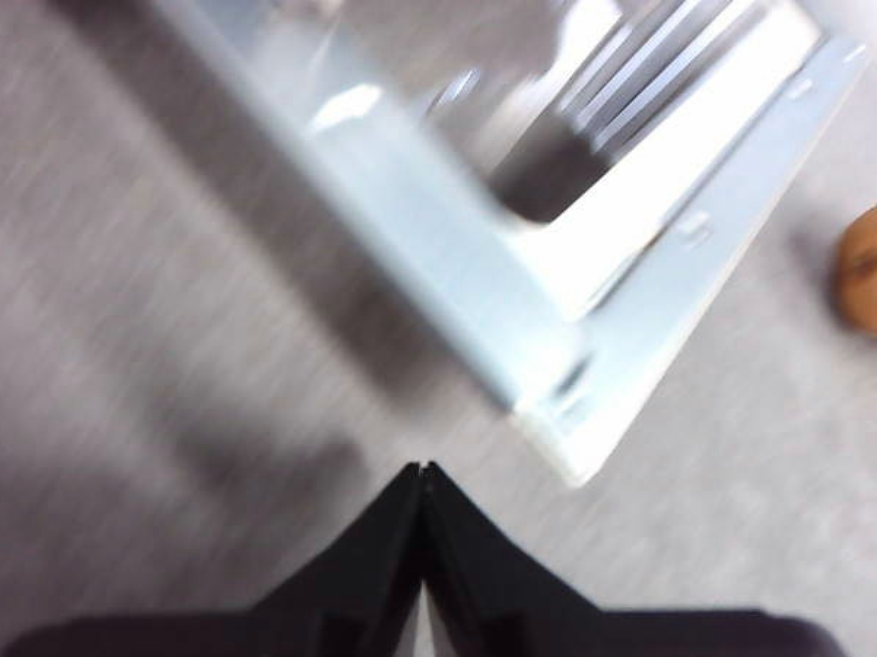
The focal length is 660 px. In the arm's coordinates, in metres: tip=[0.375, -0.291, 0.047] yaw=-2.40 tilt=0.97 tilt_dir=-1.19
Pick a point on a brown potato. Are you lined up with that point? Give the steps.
Brown potato: pixel (855, 276)
Where the gripper would land, going straight down: (361, 547)
Offset right in the picture ~ 0.209 m
Offset up in the picture ~ 0.130 m
Picture right, in the arm's axes = (cos(yaw), sin(yaw)) = (cos(-2.40), sin(-2.40)) = (-0.737, -0.675)
Picture up, in the arm's axes = (-sin(yaw), cos(yaw)) = (0.675, -0.737)
Move = offset right * picture right + offset up * picture up = 0.209 * (-0.737, -0.675) + 0.130 * (0.675, -0.737) = (-0.066, -0.237) m
New position = tip + move = (0.375, -0.291) + (-0.066, -0.237) = (0.309, -0.528) m
Length of the move = sqrt((-0.066)**2 + (-0.237)**2) = 0.246 m
Lined up (within 0.02 m)? 0.246 >= 0.02, so no
